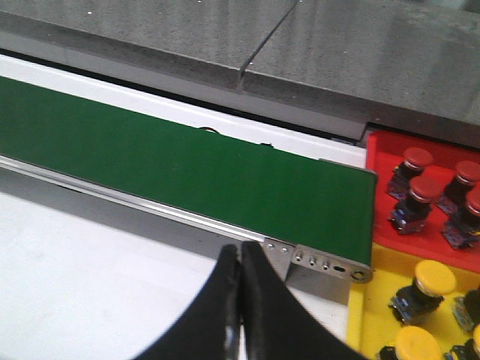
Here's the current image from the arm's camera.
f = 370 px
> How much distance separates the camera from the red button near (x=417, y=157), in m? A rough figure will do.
About 0.50 meters
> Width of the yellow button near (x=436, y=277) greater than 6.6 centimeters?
Nope
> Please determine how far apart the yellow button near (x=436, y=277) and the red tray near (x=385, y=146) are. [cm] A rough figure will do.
About 31 centimeters
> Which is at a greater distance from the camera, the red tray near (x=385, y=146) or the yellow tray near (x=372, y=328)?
The red tray
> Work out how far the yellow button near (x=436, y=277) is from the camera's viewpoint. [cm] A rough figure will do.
About 36 centimeters
